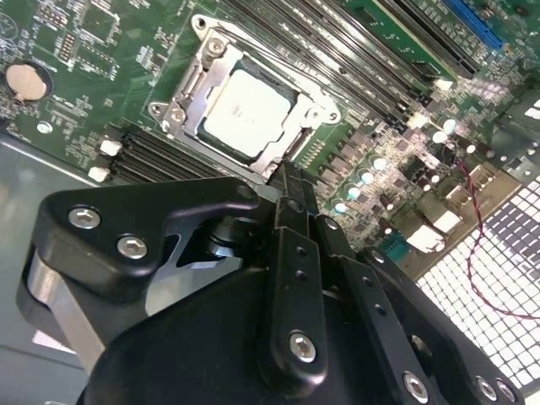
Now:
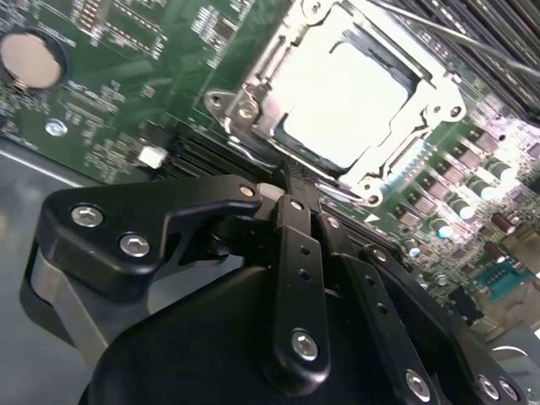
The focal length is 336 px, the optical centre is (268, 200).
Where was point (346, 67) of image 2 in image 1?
[242, 86]
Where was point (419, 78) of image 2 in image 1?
[299, 93]
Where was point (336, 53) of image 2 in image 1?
[234, 76]
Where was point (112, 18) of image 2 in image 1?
[81, 54]
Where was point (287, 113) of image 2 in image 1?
[205, 117]
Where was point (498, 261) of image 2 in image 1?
[386, 232]
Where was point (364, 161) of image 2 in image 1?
[268, 152]
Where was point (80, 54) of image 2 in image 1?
[60, 77]
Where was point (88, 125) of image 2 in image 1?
[67, 125]
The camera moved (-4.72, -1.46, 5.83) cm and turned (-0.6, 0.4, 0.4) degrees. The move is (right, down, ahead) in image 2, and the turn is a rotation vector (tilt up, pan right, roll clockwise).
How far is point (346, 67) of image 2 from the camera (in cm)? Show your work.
Same point in image 1: (242, 86)
Lens distortion: small
Without the rotation = (242, 86) rotated by (0.6, -0.4, -0.4) degrees = (239, 82)
Shift in x = 239 - 346 = -107 px
Pixels from centre = 239 - 268 = -29 px
Depth = (focal length · move right - pixels from centre · move ahead) / shift = (336 · (-4.72) - (-29) · 5.83) / (-107) = (-1585.92 - (-169.07)) / (-107) = -1416.85 / (-107) = 13.2 cm
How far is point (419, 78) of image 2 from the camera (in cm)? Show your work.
Same point in image 1: (299, 93)
Lens distortion: small
Without the rotation = (299, 93) rotated by (0.6, -0.4, -0.4) degrees = (296, 89)
Shift in x = 296 - 419 = -123 px
Pixels from centre = 296 - 268 = 28 px
Depth = (focal length · move right - pixels from centre · move ahead) / shift = (336 · (-4.72) - 28 · 5.83) / (-123) = (-1585.92 - 163.24) / (-123) = -1749.16 / (-123) = 14.2 cm
